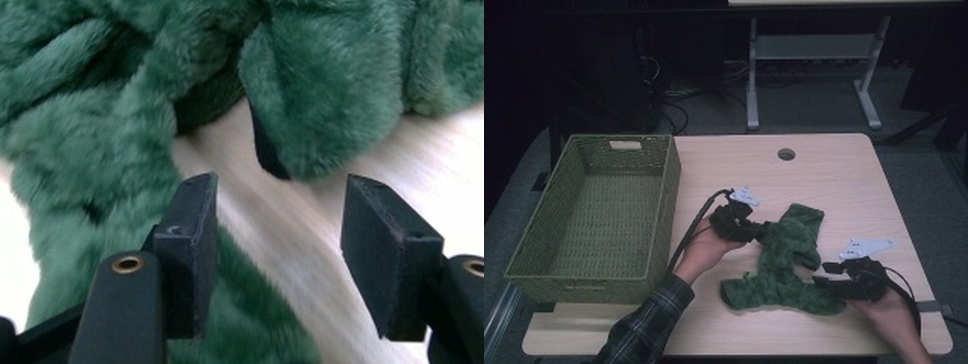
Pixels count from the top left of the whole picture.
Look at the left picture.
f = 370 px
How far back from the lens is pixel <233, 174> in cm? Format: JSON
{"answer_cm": 14.0}
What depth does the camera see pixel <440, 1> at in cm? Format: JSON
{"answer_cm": 11.5}
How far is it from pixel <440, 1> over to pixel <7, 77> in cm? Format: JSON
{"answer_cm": 15.1}
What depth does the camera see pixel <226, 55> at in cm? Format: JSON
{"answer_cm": 13.3}
